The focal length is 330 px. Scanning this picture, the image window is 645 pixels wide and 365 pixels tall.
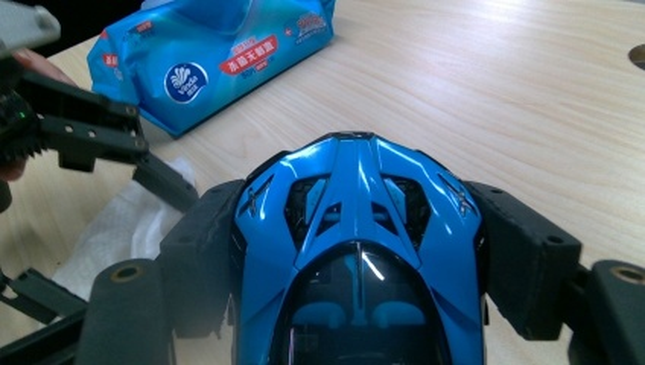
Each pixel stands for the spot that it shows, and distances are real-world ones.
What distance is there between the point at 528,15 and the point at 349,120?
8.58 inches

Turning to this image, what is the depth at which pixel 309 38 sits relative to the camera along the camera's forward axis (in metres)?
0.317

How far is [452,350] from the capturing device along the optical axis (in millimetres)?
66

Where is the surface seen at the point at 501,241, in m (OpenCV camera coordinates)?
(0.042, 0.014, 0.078)

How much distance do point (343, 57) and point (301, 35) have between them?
0.143 ft

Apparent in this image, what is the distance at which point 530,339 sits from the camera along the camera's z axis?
7.1 centimetres

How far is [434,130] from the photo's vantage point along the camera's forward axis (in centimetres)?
23.9

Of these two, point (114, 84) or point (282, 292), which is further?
point (114, 84)

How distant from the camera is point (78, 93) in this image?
174 millimetres

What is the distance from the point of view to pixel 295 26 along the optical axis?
306 millimetres

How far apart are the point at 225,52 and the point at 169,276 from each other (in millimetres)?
256

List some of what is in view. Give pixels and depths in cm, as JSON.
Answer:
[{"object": "pack", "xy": [213, 52], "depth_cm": 27.6}, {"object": "wipe", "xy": [130, 228], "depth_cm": 22.3}, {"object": "car", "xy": [356, 251], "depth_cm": 7.0}]

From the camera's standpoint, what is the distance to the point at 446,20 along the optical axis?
0.334m

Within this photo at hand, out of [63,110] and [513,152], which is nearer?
[63,110]

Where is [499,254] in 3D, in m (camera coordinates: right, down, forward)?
(0.043, 0.017, 0.079)

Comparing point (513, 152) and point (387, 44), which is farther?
point (387, 44)

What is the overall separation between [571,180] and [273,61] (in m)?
0.246

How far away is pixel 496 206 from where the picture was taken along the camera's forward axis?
0.081 metres
